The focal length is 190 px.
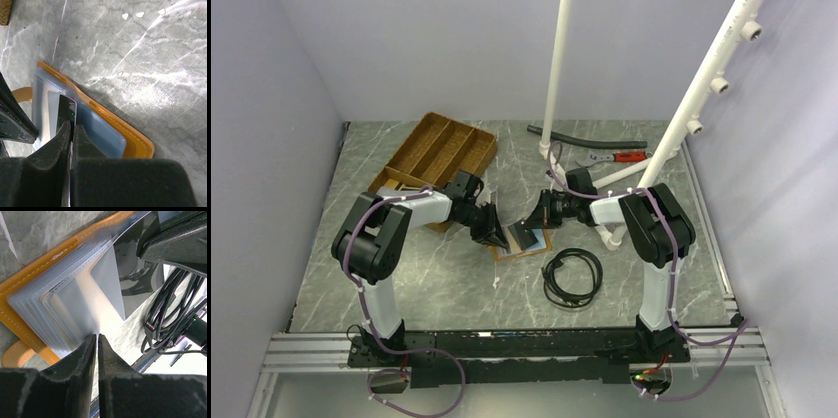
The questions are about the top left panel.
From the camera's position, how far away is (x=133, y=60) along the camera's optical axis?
118mm

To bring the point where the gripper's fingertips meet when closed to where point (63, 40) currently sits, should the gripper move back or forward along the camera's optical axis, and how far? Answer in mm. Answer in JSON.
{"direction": "forward", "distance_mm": 22}

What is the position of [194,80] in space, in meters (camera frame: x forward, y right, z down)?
(0.095, 0.043, -0.011)

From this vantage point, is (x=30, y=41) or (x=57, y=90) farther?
(x=30, y=41)

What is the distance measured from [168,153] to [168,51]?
5.6cm

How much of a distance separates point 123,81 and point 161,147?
0.155 ft

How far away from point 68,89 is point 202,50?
0.101m

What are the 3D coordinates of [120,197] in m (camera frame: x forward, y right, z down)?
(0.030, 0.002, 0.015)

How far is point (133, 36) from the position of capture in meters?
0.115

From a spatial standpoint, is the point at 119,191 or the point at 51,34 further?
the point at 51,34

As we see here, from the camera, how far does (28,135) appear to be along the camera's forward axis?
19.1 centimetres

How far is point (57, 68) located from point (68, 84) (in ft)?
0.090

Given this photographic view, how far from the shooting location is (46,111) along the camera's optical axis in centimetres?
18.2

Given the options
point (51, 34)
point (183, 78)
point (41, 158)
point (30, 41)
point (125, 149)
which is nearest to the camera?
point (41, 158)

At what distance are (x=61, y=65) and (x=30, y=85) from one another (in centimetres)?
8.6

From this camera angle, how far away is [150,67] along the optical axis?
0.361ft

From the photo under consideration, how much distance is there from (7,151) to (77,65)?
1.110ft

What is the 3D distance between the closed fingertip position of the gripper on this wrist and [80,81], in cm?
3.9

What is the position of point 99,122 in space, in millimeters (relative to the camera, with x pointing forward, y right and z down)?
(134, -3, 13)

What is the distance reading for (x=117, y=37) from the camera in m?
0.124

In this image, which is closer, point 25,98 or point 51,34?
point 51,34

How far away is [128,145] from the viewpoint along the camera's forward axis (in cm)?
12.1

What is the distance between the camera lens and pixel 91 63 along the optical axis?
146mm

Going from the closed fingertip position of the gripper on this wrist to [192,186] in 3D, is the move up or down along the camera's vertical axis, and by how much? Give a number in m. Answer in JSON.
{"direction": "down", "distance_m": 0.025}

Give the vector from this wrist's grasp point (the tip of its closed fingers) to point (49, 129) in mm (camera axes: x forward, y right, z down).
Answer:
(34, -30, 7)

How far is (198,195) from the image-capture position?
0.335ft

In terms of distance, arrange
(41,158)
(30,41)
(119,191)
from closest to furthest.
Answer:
1. (119,191)
2. (41,158)
3. (30,41)
